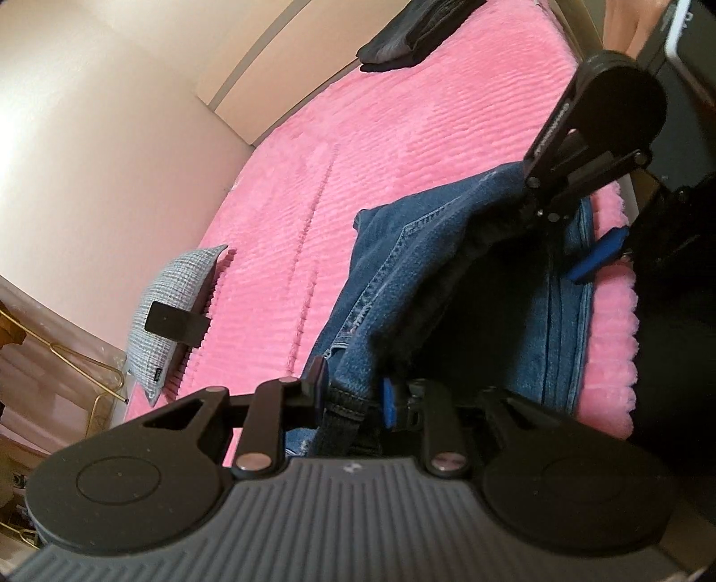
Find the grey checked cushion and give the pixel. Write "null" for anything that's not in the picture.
(174, 282)
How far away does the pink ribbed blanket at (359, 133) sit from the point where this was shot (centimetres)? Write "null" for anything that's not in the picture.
About 63.4 centimeters.
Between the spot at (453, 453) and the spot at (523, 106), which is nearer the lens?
The spot at (453, 453).
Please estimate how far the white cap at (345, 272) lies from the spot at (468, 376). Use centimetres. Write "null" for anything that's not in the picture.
null
